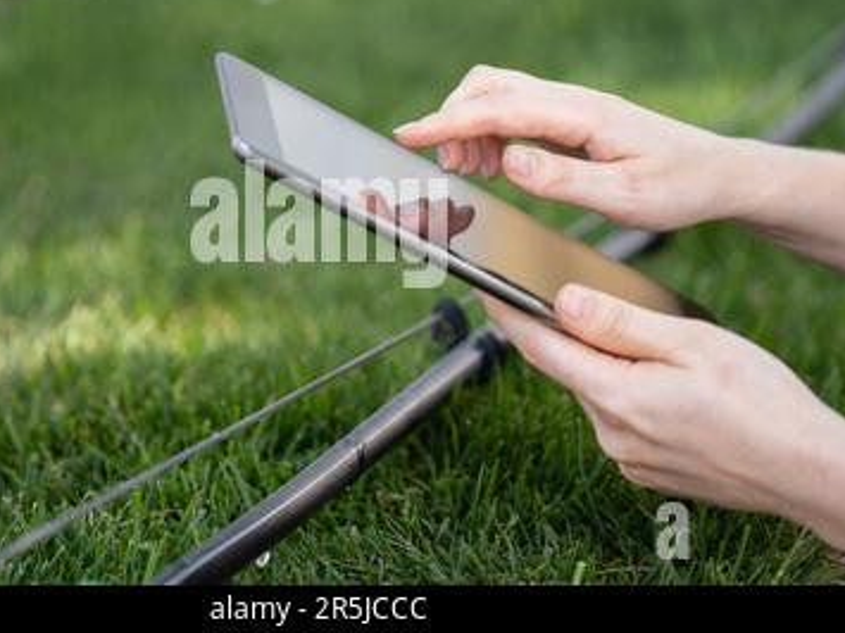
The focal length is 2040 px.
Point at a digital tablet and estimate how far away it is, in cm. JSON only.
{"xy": [420, 201], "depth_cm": 87.8}
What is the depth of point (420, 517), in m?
0.973
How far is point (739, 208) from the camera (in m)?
0.920
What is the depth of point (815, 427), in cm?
82.0
